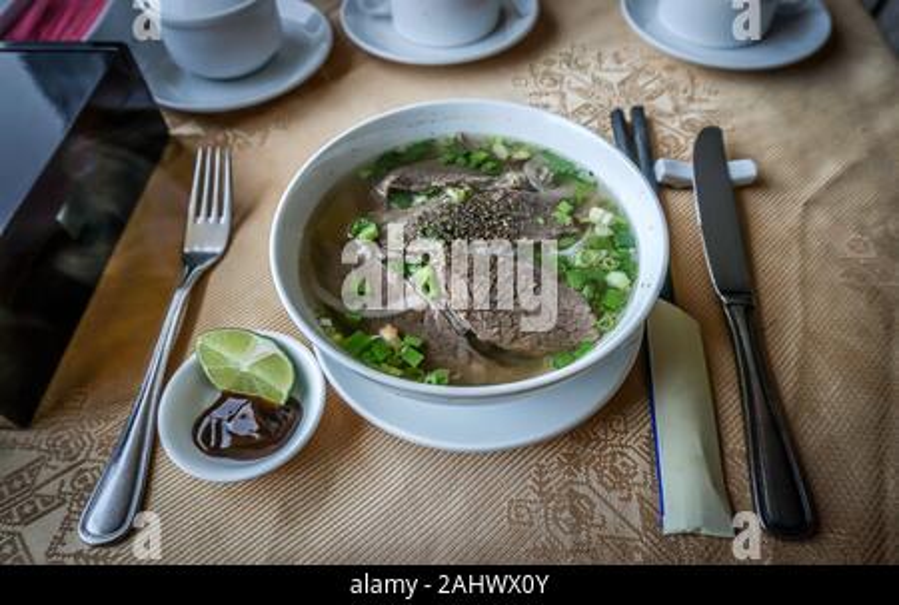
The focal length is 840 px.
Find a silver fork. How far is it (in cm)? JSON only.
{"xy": [142, 420], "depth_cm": 34.7}
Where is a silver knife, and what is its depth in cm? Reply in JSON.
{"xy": [750, 356], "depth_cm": 35.7}
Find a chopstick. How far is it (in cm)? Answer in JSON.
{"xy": [640, 156], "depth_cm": 44.7}
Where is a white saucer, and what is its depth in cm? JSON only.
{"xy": [484, 418], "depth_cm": 34.1}
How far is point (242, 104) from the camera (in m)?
0.48
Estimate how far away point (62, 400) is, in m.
0.37
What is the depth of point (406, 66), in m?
0.52
